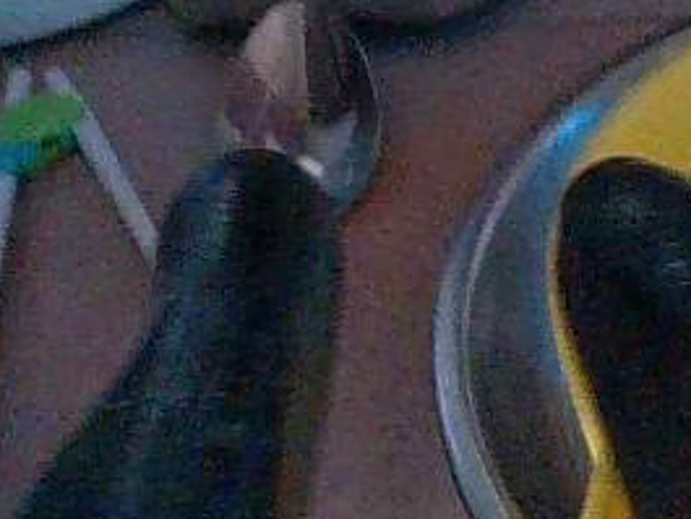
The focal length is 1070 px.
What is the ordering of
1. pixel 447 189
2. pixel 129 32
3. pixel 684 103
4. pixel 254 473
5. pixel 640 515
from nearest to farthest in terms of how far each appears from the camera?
pixel 254 473 → pixel 640 515 → pixel 684 103 → pixel 447 189 → pixel 129 32

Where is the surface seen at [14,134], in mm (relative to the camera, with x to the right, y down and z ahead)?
(-92, -35, 297)

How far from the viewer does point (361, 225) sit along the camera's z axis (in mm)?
235

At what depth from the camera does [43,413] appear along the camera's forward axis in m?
0.22

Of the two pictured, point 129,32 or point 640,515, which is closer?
point 640,515

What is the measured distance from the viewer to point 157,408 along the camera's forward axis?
0.221ft

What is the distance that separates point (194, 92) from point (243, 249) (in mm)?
220

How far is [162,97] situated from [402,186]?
0.09m

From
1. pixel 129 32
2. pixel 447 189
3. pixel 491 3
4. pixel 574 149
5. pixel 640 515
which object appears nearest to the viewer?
pixel 640 515

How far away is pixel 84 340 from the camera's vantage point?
23.6 cm

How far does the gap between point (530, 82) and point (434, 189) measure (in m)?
0.04

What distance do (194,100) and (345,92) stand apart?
0.06 m

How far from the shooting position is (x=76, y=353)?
23.4 centimetres

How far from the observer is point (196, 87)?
29.8 centimetres

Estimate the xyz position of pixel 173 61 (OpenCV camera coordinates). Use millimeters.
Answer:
(-51, -59, 313)

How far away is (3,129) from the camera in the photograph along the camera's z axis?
30.1 cm

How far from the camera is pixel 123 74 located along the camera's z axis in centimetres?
31.6

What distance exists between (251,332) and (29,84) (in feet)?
0.90

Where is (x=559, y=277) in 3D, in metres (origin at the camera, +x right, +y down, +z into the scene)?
(0.022, 0.002, 0.106)

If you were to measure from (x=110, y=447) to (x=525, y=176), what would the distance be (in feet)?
0.48

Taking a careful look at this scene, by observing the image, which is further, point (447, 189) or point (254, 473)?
point (447, 189)

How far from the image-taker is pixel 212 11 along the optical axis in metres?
0.31

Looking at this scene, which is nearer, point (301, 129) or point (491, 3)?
point (301, 129)
